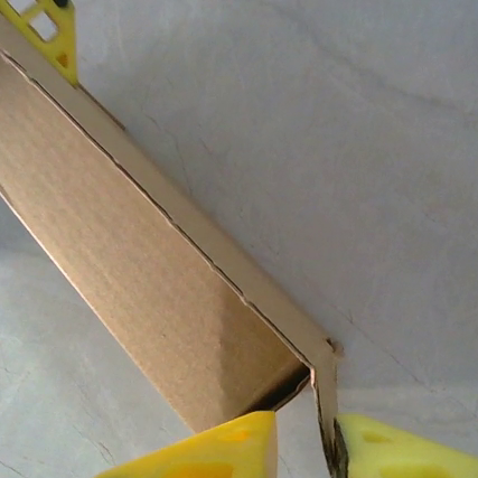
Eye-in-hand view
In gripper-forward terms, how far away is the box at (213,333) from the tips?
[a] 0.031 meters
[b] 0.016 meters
[a] 0.031 meters
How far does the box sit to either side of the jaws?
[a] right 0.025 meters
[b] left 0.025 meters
[b] left 0.025 meters
